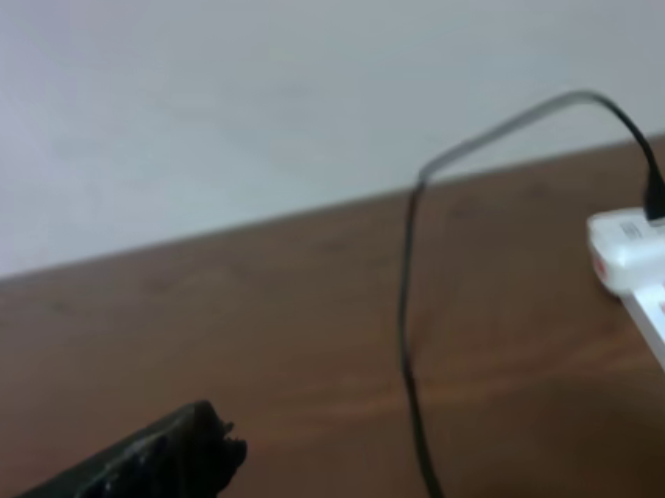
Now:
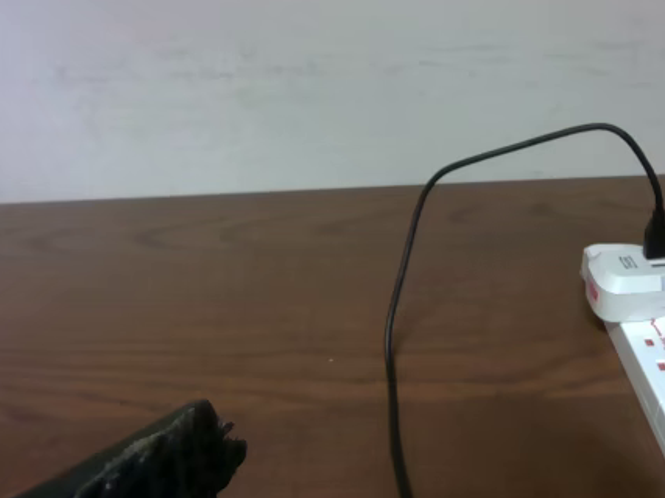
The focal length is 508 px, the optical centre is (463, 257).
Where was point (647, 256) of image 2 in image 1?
[649, 218]
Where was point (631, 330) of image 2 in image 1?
[645, 299]
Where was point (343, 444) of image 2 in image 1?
[371, 458]
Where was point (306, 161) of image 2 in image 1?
[300, 181]
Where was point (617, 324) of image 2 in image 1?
[630, 294]
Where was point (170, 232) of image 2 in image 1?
[181, 274]
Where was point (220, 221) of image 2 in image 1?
[227, 255]
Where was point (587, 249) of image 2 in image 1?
[590, 221]
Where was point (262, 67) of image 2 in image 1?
[241, 96]
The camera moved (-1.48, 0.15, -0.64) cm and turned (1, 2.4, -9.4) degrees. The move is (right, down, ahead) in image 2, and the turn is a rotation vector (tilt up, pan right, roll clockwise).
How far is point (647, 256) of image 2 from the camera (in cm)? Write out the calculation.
Match in image 1: (649, 218)
Lens distortion: small
With the camera's turn undone = (649, 218) rotated by (-1, -2.4, 9.4) degrees = (628, 256)
Shift in x = 628 − 647 = -19 px
Pixels from centre = 628 − 463 = 165 px
Depth = (focal length × move right − pixels from centre × move ahead) / shift = (508 × (-1.48) − 165 × (-0.64)) / (-19) = (-751.84 − (-105.6)) / (-19) = -646.24 / (-19) = 34.0 cm
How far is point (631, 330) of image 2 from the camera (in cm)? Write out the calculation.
Match in image 1: (645, 299)
Lens distortion: small
With the camera's turn undone = (645, 299) rotated by (-1, -2.4, 9.4) degrees = (612, 334)
Shift in x = 612 − 631 = -19 px
Pixels from centre = 612 − 463 = 149 px
Depth = (focal length × move right − pixels from centre × move ahead) / shift = (508 × (-1.48) − 149 × (-0.64)) / (-19) = (-751.84 − (-95.36)) / (-19) = -656.48 / (-19) = 34.6 cm
